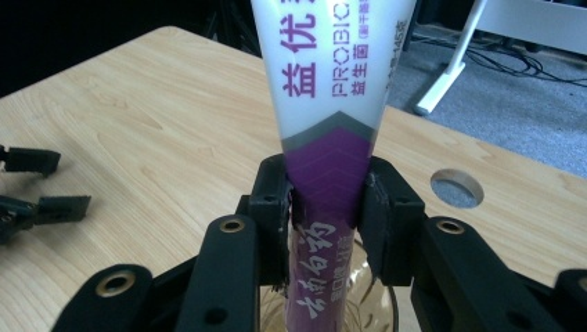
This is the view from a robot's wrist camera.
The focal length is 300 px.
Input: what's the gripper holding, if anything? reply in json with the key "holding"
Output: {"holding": "white and purple tube"}
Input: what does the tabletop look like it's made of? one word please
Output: wood
Input: What's the range from the camera to point [69, 80], in centimetres? No need to be exact. Write numbers in words.
Output: forty-four centimetres
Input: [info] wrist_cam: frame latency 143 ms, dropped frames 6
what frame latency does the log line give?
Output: 143 ms
Input: What's the distance to the tube at [326, 118] from the camera position, in centimetres? No need to be exact. Write numbers in words.
Output: seven centimetres
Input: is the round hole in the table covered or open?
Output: it's open
